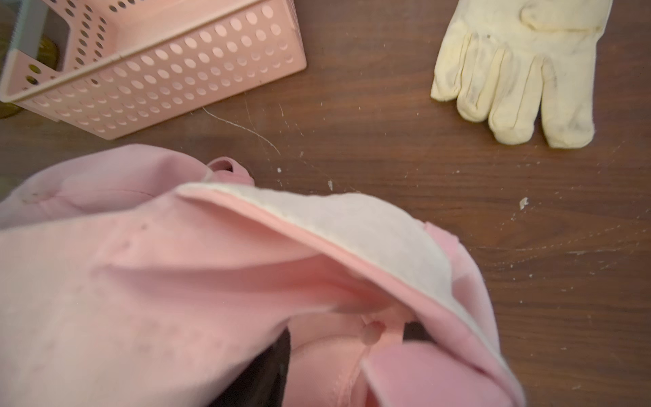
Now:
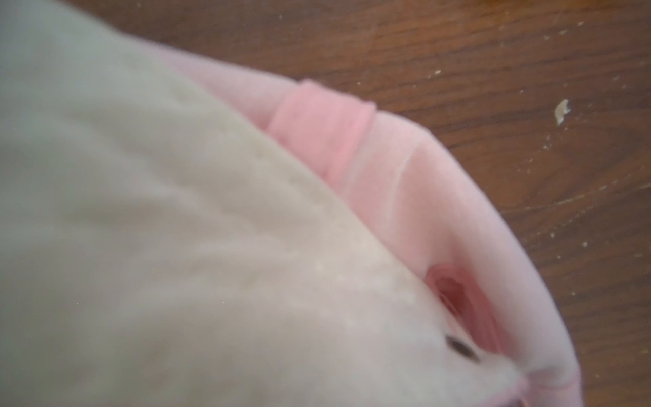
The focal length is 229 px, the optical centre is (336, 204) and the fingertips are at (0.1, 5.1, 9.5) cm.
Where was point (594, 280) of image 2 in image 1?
[534, 297]
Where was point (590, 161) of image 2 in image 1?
[538, 231]
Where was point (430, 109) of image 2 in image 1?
[451, 188]
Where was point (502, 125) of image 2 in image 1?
[489, 203]
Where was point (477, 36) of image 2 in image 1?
[481, 159]
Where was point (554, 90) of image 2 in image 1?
[520, 192]
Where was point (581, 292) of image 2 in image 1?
[526, 302]
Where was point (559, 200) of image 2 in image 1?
[517, 248]
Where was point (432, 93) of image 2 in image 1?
[453, 181]
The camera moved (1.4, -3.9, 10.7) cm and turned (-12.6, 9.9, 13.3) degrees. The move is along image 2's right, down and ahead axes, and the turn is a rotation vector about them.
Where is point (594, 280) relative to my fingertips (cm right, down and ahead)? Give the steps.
Same point in image 1: (534, 297)
Lens distortion: small
Corrected for the turn = (534, 297) rotated by (12.6, -9.9, -13.3) degrees = (475, 200)
Disparity in x = 475 − 594 = -119 px
Pixels from centre = 475 − 336 = 139 px
Depth = (focal length × move right − pixels from centre × move ahead) ÷ disparity = (229 × 1.4 − 139 × 10.7) ÷ (-119) = (320.6 − 1487.3) ÷ (-119) = -1166.7 ÷ (-119) = 9.8 cm
Right of the camera ≈ 11.1 cm
Down from the camera ≈ 3.1 cm
From the fingertips = (right, down, depth) − fingertips = (11.1, 3.1, 9.8) − (0.1, 5.1, 9.5) = (11.0, -2.0, 0.3) cm
Would the fingertips close on that exact spot? no
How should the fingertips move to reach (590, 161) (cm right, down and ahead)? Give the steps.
Same point in image 1: (538, 231)
Lens distortion: small
Corrected for the turn = (538, 231) rotated by (12.6, -9.9, -13.3) degrees = (475, 142)
Disparity in x = 475 − 590 = -115 px
Pixels from centre = 475 − 336 = 139 px
Depth = (focal length × move right − pixels from centre × move ahead) ÷ disparity = (229 × 1.4 − 139 × 10.7) ÷ (-115) = (320.6 − 1487.3) ÷ (-115) = -1166.7 ÷ (-115) = 10.1 cm
Right of the camera = (x − centre x) × depth ÷ focal length = (590 − 336) × 10.1 ÷ 229 = 11.2 cm
Down from the camera = (y − centre y) × depth ÷ focal length = (161 − 204) × 10.1 ÷ 229 = -1.9 cm
From the fingertips = (right, down, depth) − fingertips = (11.2, -1.9, 10.1) − (0.1, 5.1, 9.5) = (11.1, -7.0, 0.6) cm
Would the fingertips close on that exact spot? no
